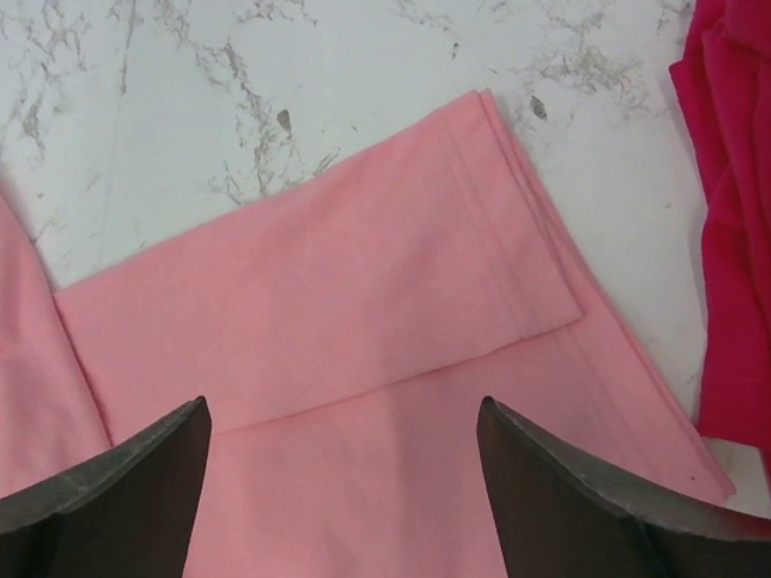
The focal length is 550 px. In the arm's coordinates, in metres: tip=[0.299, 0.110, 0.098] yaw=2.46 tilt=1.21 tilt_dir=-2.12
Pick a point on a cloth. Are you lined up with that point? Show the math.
Cloth: pixel (343, 315)
Where the gripper would land, going straight down: (410, 450)
Gap right in the picture: about -0.028 m
Gap up in the picture: about 0.062 m
Picture right, in the arm's axes = (cos(yaw), sin(yaw)) = (cos(2.46), sin(2.46)) = (-0.777, 0.630)
Picture up, in the arm's axes = (-sin(yaw), cos(yaw)) = (-0.630, -0.777)
Move = gap right * picture right + gap up * picture up = -0.028 * (-0.777, 0.630) + 0.062 * (-0.630, -0.777) = (-0.017, -0.066) m
Target = tip + move = (0.299, 0.110) + (-0.017, -0.066) = (0.282, 0.044) m
Length of the move = sqrt((-0.017)^2 + (-0.066)^2) = 0.068 m
Lined up (within 0.02 m)? 0.068 >= 0.02, so no
